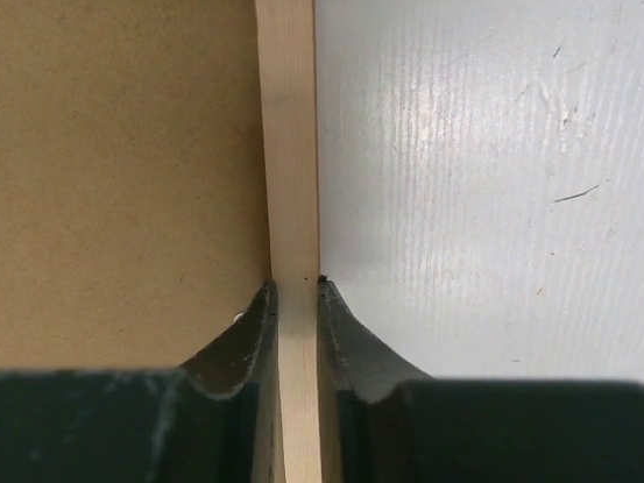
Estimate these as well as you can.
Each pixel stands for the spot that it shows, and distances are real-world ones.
Q: If I drew a straight line from the spot at pixel [23, 288] to the spot at pixel [115, 192], how long would it be? Roughly is fine. Spell it out.
A: five centimetres
Q: At what distance from the camera does the spot at pixel [23, 288] appear? Roughly is fine. Spell it out.
A: fifteen centimetres
Q: Camera-to-spot at pixel [566, 123] range? Roughly is fine. Spell it out.
A: fourteen centimetres
Q: The spot at pixel [115, 192] — depth? Roughly is fine. Spell it out.
A: fourteen centimetres
Q: Depth-wise, how much farther is the spot at pixel [533, 275] than the spot at pixel [254, 374]? Roughly is fine. Spell it out.
A: nine centimetres
